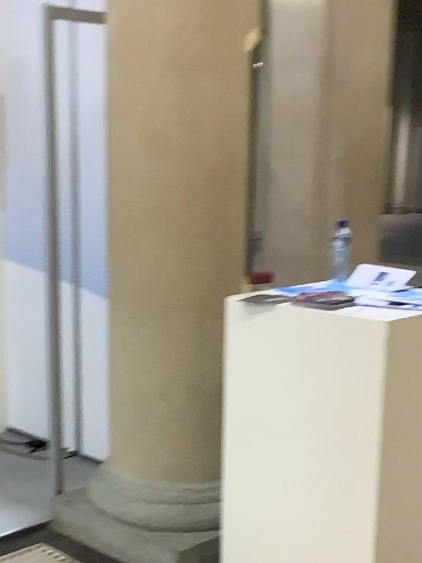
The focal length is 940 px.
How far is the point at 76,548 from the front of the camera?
3440 mm

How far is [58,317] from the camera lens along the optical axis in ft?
14.5

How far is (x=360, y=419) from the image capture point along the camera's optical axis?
2735 millimetres

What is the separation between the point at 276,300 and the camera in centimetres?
299

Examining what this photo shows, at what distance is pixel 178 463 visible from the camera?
338 cm

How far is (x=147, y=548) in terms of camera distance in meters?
3.27

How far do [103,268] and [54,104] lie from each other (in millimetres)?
934

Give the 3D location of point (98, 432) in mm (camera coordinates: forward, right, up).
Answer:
(4227, -510, -688)

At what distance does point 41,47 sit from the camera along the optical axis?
4.35 meters

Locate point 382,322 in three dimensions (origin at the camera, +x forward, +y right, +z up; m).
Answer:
(2.69, 0.48, -0.12)

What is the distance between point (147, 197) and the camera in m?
3.23

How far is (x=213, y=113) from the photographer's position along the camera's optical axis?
3.22 meters

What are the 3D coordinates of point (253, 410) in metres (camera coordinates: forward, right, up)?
(3.03, 0.14, -0.42)
